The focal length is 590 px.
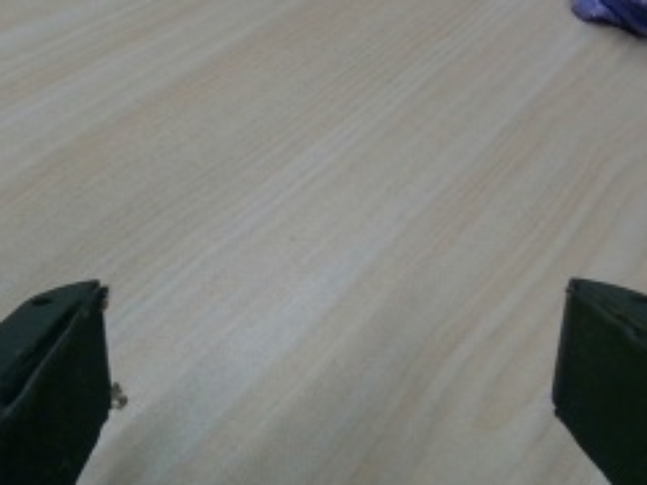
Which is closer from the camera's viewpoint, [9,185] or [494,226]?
[9,185]

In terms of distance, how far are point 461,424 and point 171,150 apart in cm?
9.8

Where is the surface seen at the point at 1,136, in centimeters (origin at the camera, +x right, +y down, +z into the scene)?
(-8.3, -2.7, 14.6)

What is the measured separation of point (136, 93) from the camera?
0.535ft

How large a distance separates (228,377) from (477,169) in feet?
0.312

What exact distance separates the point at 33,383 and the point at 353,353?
77 mm

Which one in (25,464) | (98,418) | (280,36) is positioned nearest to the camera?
(25,464)

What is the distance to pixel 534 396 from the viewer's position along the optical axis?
134mm

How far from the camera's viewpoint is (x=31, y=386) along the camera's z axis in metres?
0.065

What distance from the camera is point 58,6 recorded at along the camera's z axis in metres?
0.178

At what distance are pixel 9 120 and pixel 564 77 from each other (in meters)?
0.174

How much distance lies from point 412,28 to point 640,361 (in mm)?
156

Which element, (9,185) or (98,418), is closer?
(98,418)

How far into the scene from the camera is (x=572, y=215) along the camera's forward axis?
16.8 cm

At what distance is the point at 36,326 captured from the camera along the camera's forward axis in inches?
2.92

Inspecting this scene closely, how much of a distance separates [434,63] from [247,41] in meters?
0.061

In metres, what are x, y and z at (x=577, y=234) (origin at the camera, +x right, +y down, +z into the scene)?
(0.069, -0.002, 0.165)

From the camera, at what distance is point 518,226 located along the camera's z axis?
0.532 ft

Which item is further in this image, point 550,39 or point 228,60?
point 550,39

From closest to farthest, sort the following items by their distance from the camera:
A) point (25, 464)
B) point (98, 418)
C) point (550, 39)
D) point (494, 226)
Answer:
point (25, 464) < point (98, 418) < point (494, 226) < point (550, 39)

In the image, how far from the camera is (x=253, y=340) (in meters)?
0.128

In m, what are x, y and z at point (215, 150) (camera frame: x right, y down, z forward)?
(-0.029, -0.025, 0.157)

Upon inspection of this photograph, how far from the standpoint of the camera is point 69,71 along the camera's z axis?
0.534 ft
